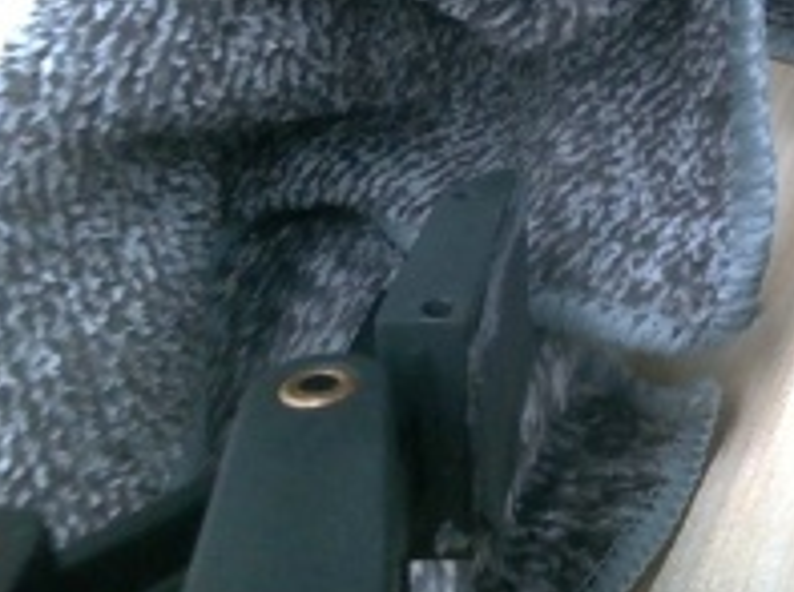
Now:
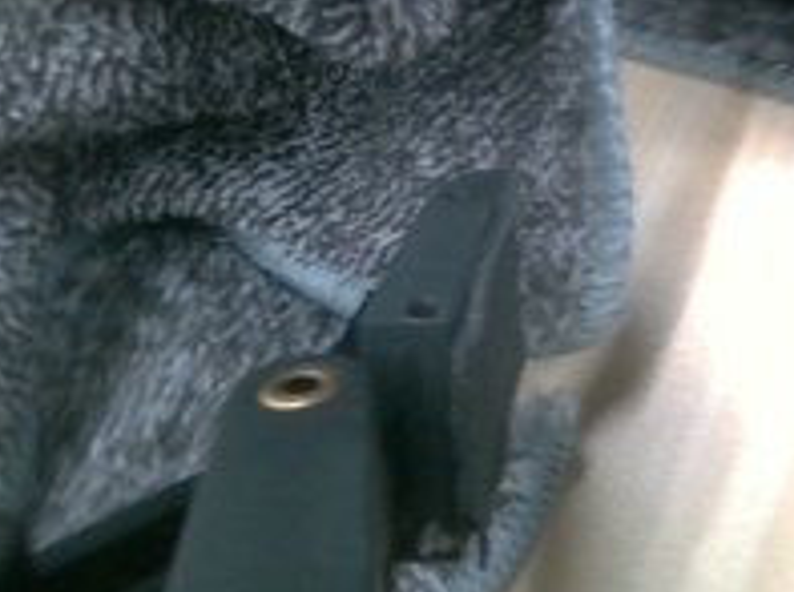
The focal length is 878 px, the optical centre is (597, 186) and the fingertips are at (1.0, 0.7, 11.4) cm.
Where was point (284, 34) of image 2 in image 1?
[440, 22]
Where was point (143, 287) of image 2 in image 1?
[296, 272]
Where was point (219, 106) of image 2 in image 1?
[371, 97]
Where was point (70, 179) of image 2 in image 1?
[232, 168]
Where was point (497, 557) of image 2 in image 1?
[643, 537]
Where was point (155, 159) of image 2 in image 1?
[311, 149]
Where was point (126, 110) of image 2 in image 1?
[292, 100]
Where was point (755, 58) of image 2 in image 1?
out of view
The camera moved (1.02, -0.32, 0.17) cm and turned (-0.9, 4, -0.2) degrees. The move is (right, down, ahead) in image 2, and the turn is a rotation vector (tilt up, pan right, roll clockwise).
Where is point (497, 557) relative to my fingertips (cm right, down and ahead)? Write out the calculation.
Same point in image 1: (643, 537)
Lens distortion: small
Without the rotation = (643, 537) rotated by (0.9, -4, 0.2) degrees = (580, 521)
Disparity in x = 580 - 497 = 83 px
Pixels from centre = 580 - 597 = -17 px
Depth = (focal length * move right - pixels from centre * move ahead) / disparity = (878 * 1.02 - (-17) * 0.17) / 83 = (895.56 - (-2.89)) / 83 = 898.45 / 83 = 10.8 cm
Right of the camera = (x - centre x) * depth / focal length = (497 - 597) * 10.8 / 878 = -1.2 cm
Down from the camera = (y - centre y) * depth / focal length = (557 - 186) * 10.8 / 878 = 4.6 cm
From the fingertips = (right, down, depth) - fingertips = (-1.2, 4.6, 10.8) - (1.0, 0.7, 11.4) = (-2.2, 3.9, -0.6) cm
Would closing now pinch that exact spot? no
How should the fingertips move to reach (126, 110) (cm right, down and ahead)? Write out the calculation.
Same point in image 1: (292, 100)
Lens distortion: small
Without the rotation = (292, 100) rotated by (0.9, -4, 0.2) degrees = (221, 82)
Disparity in x = 221 - 126 = 95 px
Pixels from centre = 221 - 597 = -376 px
Depth = (focal length * move right - pixels from centre * move ahead) / disparity = (878 * 1.02 - (-376) * 0.17) / 95 = (895.56 - (-63.92)) / 95 = 959.48 / 95 = 10.1 cm
Right of the camera = (x - centre x) * depth / focal length = (126 - 597) * 10.1 / 878 = -5.4 cm
Down from the camera = (y - centre y) * depth / focal length = (110 - 186) * 10.1 / 878 = -0.9 cm
From the fingertips = (right, down, depth) - fingertips = (-5.4, -0.9, 10.1) - (1.0, 0.7, 11.4) = (-6.4, -1.6, -1.3) cm
Would closing now pinch that exact spot? no
